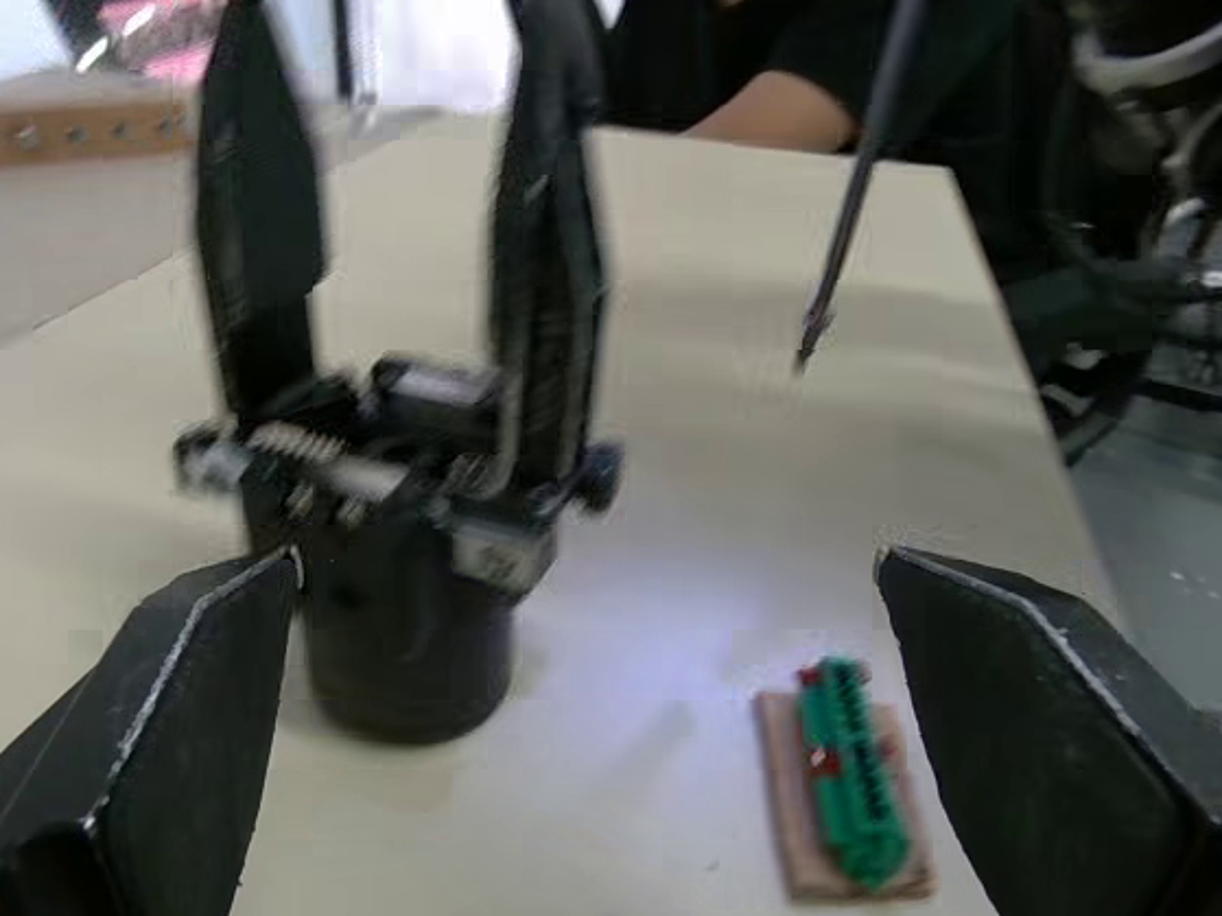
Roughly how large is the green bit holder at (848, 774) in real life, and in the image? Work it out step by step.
Real span ≈ 4.7 cm
Endpoints: (817, 663), (879, 886)
Span in pixels = sqrt((879 - 817)^2 + (886 - 663)^2) = 231 px
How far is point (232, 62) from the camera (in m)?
0.132
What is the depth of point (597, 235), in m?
0.129
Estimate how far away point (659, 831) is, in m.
0.171
